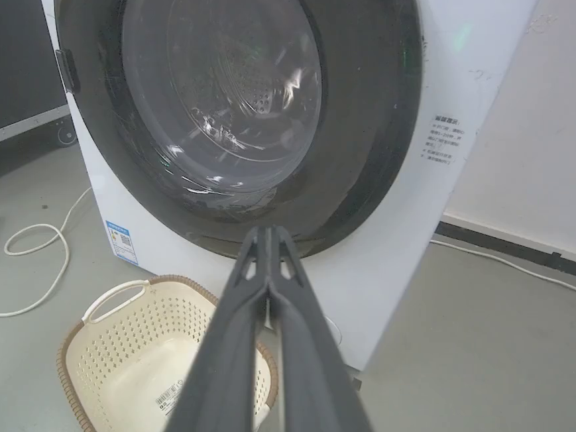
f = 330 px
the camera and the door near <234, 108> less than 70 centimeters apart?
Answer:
yes
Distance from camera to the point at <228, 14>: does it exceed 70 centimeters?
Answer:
no
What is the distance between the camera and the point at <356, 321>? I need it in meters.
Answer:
approx. 0.531 meters
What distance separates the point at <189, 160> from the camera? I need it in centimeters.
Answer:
approx. 51.3 centimeters
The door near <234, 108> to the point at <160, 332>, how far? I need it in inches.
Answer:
approx. 17.6 inches
